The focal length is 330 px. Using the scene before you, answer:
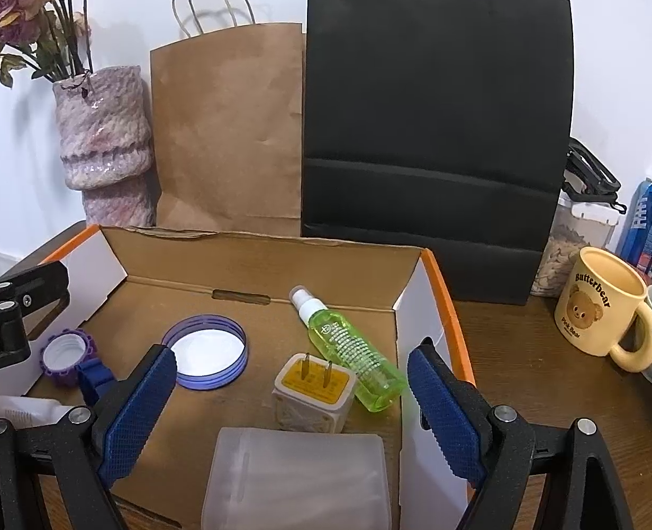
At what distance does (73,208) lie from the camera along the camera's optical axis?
18.85 inches

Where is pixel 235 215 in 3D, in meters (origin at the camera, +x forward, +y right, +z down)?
(0.351, -0.100, -0.056)

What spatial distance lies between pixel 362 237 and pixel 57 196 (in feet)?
1.948

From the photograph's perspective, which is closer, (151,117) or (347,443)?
(347,443)

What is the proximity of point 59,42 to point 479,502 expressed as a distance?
19.13 inches

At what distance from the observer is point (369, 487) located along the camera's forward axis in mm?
125

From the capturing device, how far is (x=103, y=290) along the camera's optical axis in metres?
0.271

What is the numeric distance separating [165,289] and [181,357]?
105 millimetres

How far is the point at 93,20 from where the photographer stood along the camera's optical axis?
0.294 meters

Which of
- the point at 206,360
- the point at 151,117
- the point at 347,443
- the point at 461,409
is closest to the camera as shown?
the point at 461,409

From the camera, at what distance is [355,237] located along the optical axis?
309 millimetres

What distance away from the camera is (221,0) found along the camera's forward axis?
0.948 ft

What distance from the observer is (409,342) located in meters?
0.234

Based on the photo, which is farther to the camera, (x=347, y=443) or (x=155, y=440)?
(x=155, y=440)

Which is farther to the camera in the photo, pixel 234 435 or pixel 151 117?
pixel 151 117

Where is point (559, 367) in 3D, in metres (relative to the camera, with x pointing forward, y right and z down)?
(0.233, 0.218, 0.094)

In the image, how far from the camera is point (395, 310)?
11.50 inches

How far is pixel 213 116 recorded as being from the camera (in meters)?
0.313

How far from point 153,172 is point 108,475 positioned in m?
0.430

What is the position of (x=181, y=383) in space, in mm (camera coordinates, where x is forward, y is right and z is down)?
(205, -102, 86)

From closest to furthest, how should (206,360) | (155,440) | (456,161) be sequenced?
(155,440) → (206,360) → (456,161)

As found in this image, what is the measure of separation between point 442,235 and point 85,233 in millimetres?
349

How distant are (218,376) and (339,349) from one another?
0.086 m
